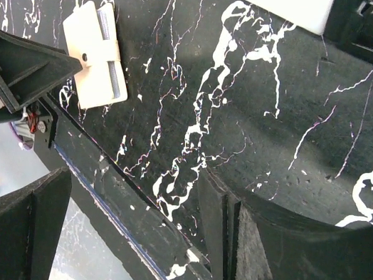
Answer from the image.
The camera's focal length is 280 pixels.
Q: How far left or right should I steer the arm to line up with the credit cards at x=107, y=18? (Unit: cm)
A: Something like 3.2 cm left.
Q: Is the credit cards at x=107, y=18 still farther away than 40 cm along the line the tool tip is pointing? Write 1 for yes and 0 for no.
A: 0
